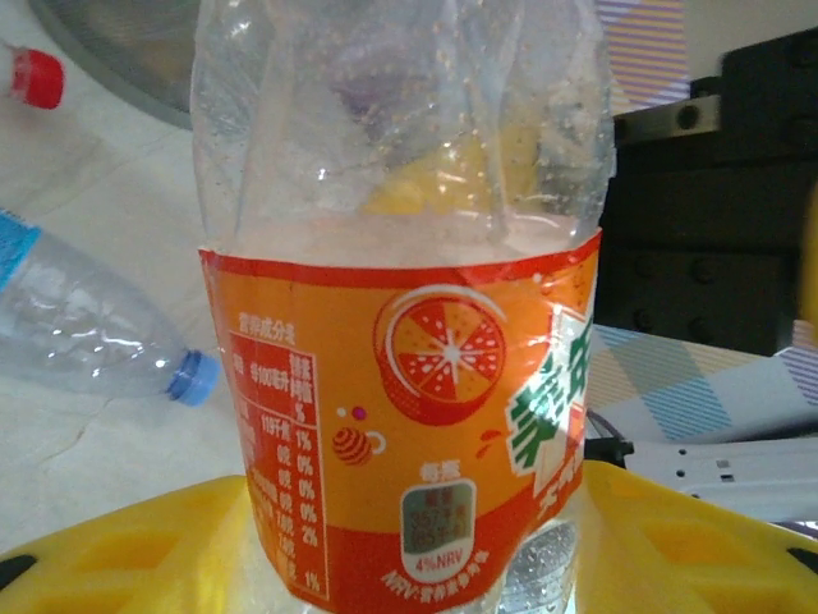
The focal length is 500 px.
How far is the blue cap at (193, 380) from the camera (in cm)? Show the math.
Physical size ≈ 3.0 cm
Edges: (182, 403), (206, 355)
Apparent size = sqrt((206 - 182)^2 + (403 - 355)^2) = 54 px
Distance from the camera = focal length * physical size / apparent size = 500 * 3.0 / 54 = 27.8 cm
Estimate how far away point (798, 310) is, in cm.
11.3
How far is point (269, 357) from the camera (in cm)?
6.5
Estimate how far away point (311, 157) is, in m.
0.07
